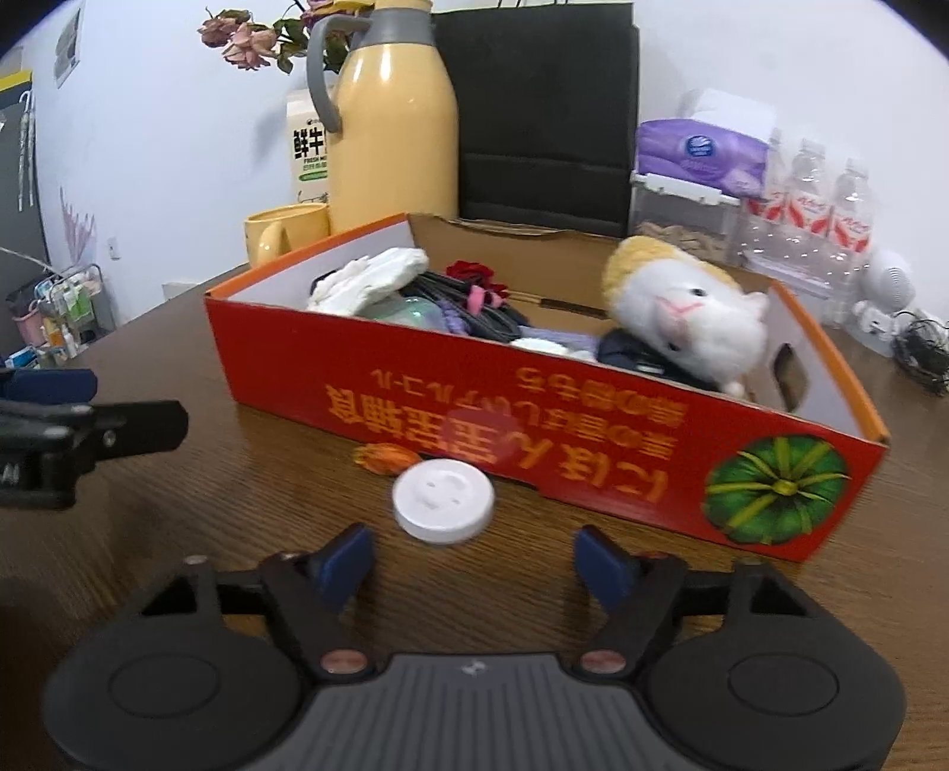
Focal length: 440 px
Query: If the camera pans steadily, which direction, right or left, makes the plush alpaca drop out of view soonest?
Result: left
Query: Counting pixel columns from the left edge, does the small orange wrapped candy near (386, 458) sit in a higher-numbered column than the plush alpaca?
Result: no
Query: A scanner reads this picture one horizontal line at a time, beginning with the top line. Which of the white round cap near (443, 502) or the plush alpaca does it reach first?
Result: the plush alpaca
